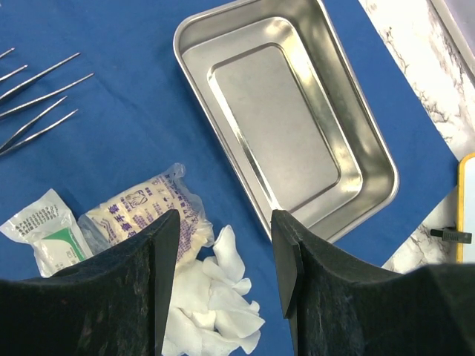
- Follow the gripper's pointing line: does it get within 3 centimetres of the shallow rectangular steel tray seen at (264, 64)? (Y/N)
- N
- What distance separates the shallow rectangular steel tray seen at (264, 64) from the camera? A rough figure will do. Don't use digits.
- thirty-one centimetres
